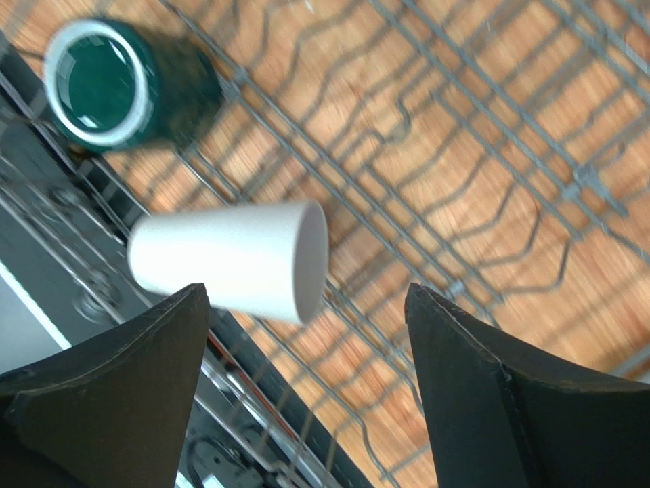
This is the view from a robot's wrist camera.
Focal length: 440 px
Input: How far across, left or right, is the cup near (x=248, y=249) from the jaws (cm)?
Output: Left by 3.6 cm
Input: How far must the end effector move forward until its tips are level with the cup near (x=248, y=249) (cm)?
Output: Approx. 8.5 cm
